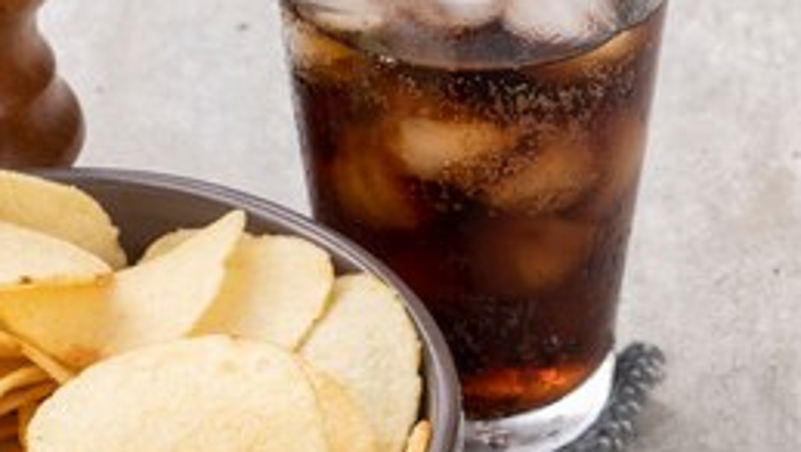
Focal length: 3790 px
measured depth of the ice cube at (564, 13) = 76 cm
